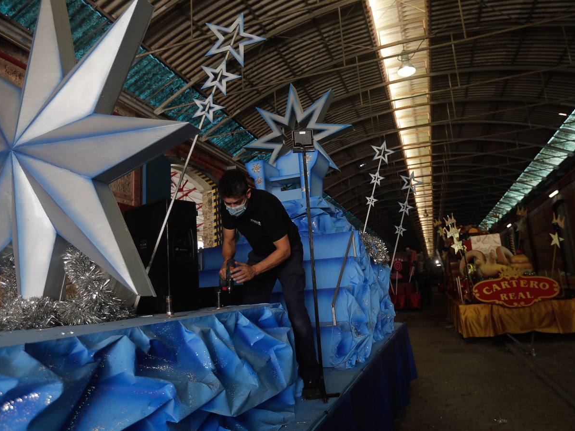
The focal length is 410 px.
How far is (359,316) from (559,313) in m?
5.84

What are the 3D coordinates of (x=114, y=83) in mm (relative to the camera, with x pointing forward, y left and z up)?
(1852, 781, 600)

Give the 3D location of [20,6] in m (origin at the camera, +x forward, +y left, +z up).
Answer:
(5.79, 3.75, 2.94)

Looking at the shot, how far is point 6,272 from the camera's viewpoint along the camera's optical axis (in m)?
2.04

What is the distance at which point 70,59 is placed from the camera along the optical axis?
2064 millimetres

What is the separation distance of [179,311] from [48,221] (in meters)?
0.82

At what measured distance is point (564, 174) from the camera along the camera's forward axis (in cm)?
1411

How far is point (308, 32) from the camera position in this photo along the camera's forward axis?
8812 millimetres

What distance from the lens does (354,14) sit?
859cm

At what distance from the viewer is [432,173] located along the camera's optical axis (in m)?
18.4

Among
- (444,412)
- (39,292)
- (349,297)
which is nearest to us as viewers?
(39,292)

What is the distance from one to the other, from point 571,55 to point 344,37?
5.48m

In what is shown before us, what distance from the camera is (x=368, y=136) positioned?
13.7 m

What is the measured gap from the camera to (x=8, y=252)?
2046mm

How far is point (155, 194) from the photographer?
8.70m

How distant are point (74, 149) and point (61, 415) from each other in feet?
3.81

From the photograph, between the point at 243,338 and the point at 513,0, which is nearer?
the point at 243,338

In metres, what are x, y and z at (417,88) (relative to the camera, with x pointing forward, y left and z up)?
(12.33, -3.99, 3.90)

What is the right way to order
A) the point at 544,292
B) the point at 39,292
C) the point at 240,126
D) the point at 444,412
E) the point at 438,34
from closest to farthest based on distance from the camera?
1. the point at 39,292
2. the point at 444,412
3. the point at 544,292
4. the point at 438,34
5. the point at 240,126

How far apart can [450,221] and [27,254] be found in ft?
28.4

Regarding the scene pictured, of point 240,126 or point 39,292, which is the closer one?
point 39,292

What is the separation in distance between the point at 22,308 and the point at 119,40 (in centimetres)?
120

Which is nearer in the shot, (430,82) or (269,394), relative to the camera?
(269,394)
